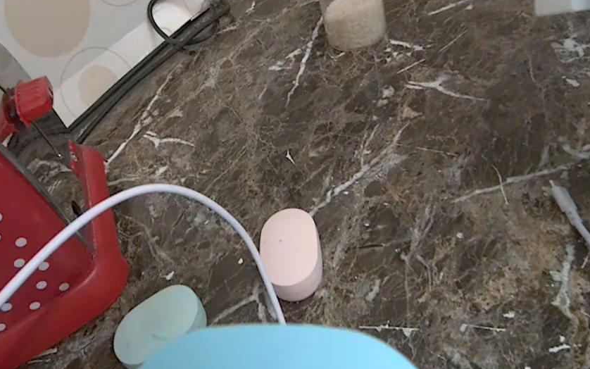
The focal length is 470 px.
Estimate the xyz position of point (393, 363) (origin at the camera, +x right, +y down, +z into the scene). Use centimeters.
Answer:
(1.7, 3.0, 9.0)

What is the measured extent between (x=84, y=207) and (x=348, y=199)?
0.207 m

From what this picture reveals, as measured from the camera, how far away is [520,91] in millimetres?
400

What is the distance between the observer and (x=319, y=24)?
0.547 meters

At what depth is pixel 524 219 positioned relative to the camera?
32.6 centimetres

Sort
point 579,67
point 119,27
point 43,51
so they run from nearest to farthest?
point 579,67 → point 43,51 → point 119,27

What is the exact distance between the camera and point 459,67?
437 millimetres

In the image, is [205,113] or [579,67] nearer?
[579,67]

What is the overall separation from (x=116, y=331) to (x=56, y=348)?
6.8 centimetres

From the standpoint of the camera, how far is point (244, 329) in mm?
94

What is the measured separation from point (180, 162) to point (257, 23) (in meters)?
0.230

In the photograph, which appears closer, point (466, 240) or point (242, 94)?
point (466, 240)

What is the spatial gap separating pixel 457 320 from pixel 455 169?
0.114 metres

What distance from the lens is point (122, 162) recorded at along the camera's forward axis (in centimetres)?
47.1

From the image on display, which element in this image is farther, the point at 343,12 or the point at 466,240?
the point at 343,12

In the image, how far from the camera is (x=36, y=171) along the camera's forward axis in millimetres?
306

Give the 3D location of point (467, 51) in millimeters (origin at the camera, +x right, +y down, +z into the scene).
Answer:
(163, -121, 450)

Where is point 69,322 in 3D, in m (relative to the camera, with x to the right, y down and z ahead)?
(-0.158, 0.088, 0.333)

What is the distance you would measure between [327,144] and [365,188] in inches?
2.38

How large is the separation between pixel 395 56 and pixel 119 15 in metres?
0.378

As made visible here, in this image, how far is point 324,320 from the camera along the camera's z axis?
0.314 m

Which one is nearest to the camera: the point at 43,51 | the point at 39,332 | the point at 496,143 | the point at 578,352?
the point at 578,352

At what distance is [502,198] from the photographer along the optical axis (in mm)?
340
